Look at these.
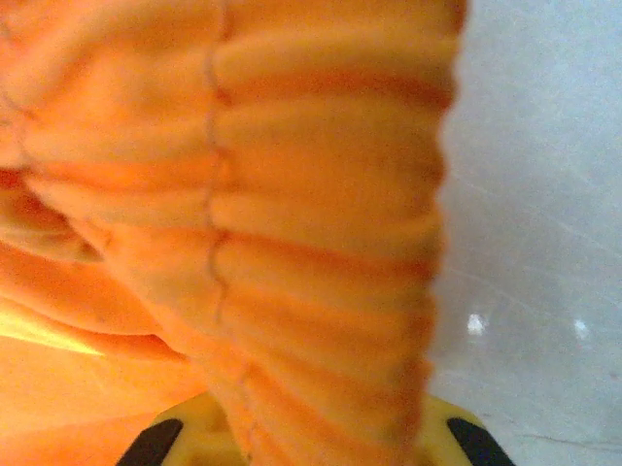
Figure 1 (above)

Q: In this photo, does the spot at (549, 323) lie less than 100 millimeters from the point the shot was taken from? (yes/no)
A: yes
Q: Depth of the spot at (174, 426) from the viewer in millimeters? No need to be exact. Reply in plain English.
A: Seen from the camera, the spot at (174, 426) lies at a depth of 62 millimeters.
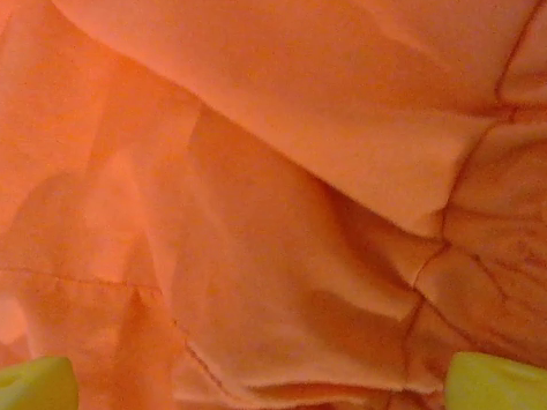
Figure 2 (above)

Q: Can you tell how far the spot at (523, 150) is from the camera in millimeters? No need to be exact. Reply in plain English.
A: The depth of the spot at (523, 150) is 88 millimeters.
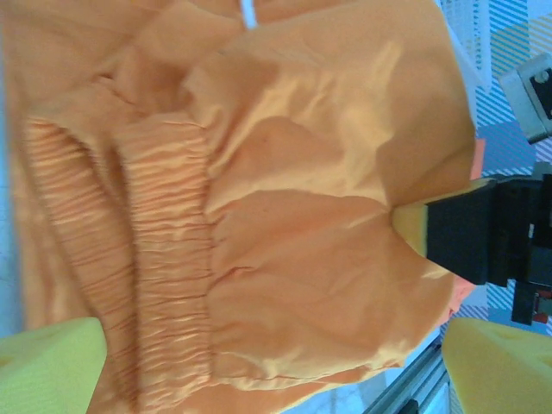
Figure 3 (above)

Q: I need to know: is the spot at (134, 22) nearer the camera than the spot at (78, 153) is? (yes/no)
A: no
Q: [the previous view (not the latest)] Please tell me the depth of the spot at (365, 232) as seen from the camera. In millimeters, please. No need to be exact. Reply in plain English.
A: The distance from the camera to the spot at (365, 232) is 110 millimeters.
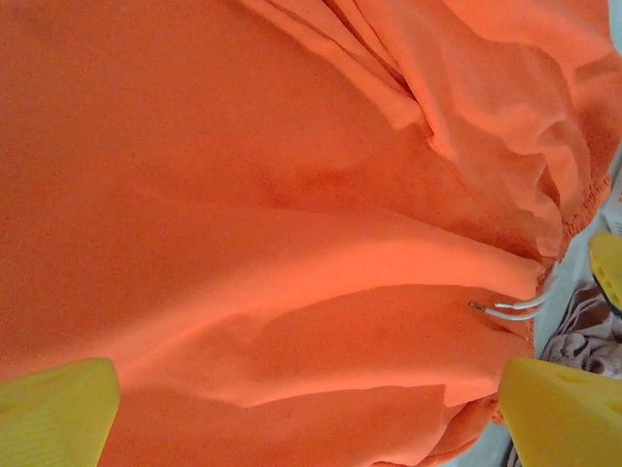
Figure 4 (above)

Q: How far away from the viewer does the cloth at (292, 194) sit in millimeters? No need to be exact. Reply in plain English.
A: In this image, the depth of the cloth at (292, 194) is roughly 194 millimeters.
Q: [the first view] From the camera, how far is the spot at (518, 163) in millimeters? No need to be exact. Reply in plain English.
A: The spot at (518, 163) lies at roughly 70 millimeters from the camera.
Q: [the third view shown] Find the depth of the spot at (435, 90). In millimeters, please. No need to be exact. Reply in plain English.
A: Along the camera's viewing axis, the spot at (435, 90) is 206 millimeters out.
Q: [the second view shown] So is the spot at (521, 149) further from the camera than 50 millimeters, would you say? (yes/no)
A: yes
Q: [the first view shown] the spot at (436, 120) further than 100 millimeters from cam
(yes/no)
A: no
